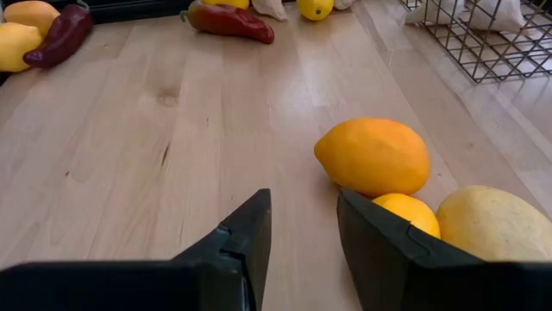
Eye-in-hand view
Q1. If someone viewed this photo upside down, would the orange fruit near <373, 155> look lower than the pale yellow fruit near <492, 219> to them?
A1. yes

Q2. Which half of a non-mirrored copy of this photo contains the pale yellow fruit near <492, 219>, right or left?
A2. right

Q3. If you listed the objects in the order a Hebrew reader scans a line, which comes first, the orange fruit near <373, 155> or the pale yellow fruit near <492, 219>?
A3. the pale yellow fruit

